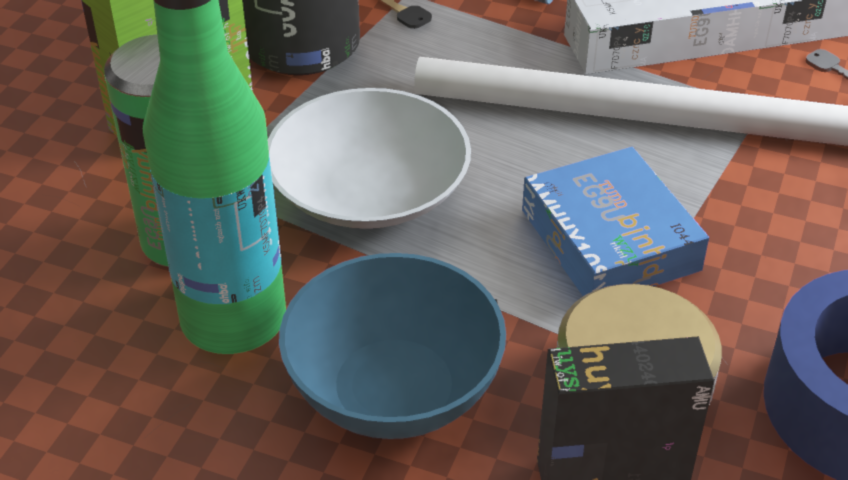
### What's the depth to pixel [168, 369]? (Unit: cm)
70.7

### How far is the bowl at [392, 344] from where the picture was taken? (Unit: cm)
71.4

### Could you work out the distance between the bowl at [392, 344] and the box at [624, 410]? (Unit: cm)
16.2

